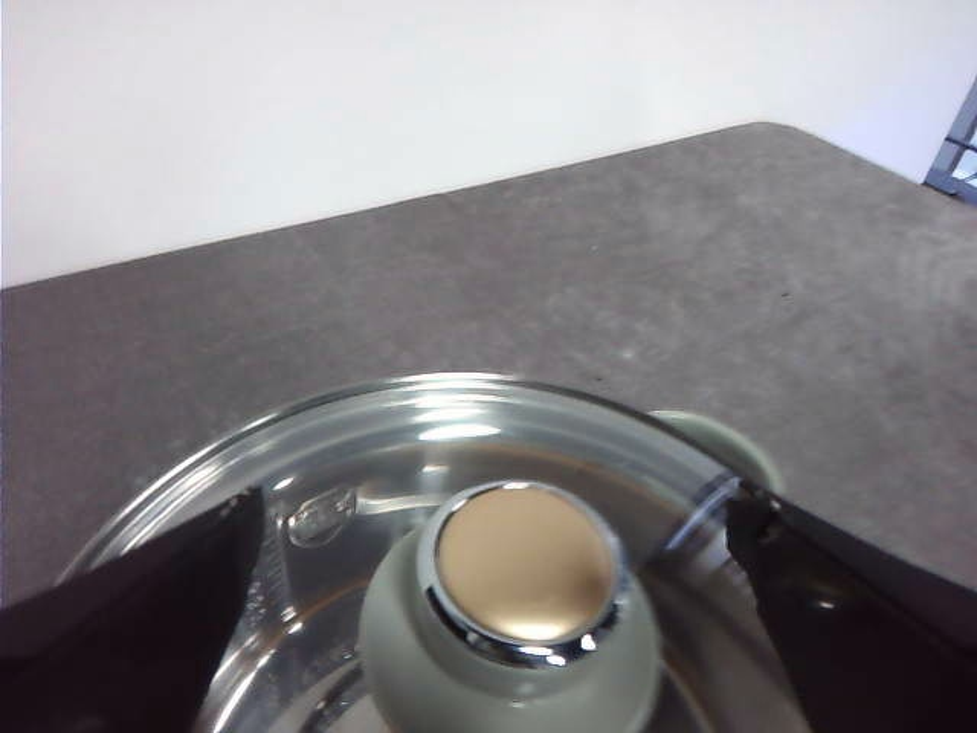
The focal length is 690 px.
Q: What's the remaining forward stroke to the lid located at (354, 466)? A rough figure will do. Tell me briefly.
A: Estimated 12 cm.
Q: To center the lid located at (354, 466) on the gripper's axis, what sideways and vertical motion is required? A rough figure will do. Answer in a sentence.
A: Move the gripper 6 cm to the left and 6 cm down.
